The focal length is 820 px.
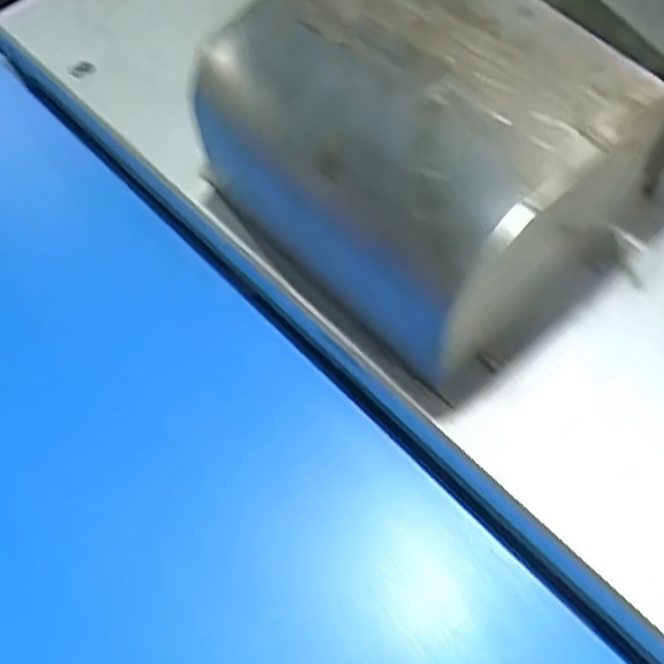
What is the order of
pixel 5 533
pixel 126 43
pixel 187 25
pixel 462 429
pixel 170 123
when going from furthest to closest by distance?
1. pixel 5 533
2. pixel 170 123
3. pixel 187 25
4. pixel 126 43
5. pixel 462 429

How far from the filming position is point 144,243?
0.451 metres

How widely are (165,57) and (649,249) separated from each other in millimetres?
350

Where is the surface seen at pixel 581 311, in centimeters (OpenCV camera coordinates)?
(13.4, -1.1, 44.4)

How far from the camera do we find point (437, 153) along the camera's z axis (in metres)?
0.374

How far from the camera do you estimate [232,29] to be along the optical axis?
42.4 centimetres

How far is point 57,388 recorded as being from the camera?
879 mm

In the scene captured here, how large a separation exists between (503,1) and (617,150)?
102mm

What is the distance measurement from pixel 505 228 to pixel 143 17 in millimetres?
310

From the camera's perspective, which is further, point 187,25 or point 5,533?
point 5,533

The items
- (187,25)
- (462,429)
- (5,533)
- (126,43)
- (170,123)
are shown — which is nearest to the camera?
(462,429)

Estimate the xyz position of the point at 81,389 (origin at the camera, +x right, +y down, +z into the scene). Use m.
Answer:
(-0.266, 0.061, 0.870)

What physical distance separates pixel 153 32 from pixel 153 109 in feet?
0.246

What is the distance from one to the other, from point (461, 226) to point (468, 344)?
0.076 metres

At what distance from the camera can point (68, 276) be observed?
62.8 cm

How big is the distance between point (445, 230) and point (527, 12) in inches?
5.19

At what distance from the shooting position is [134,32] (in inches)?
20.82

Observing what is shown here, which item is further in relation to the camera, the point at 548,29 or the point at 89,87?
the point at 89,87

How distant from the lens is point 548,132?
1.291 ft

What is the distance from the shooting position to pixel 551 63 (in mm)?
397

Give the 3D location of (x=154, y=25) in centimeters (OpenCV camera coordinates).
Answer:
(-11.9, -20.4, 54.4)

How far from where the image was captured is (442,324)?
382 millimetres

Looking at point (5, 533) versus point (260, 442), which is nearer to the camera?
point (260, 442)
